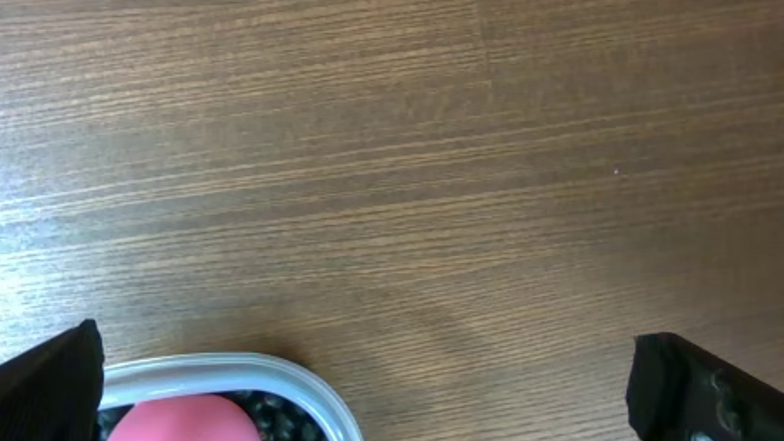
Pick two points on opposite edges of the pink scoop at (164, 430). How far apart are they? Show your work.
Physical size ~ 5.2 cm
Edges: (113, 430), (257, 430)
Size in the image = 257 - 113 = 144 px
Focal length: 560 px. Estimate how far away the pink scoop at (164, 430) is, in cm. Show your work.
Distance from the camera = focal length * physical size / size in the image = 560 * 5.2 / 144 = 20.2 cm
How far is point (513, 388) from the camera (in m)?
0.269
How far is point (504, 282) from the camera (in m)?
0.272
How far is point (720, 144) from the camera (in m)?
0.280
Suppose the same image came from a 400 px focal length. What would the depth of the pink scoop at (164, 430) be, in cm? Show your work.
Distance from the camera = focal length * physical size / size in the image = 400 * 5.2 / 144 = 14.4 cm
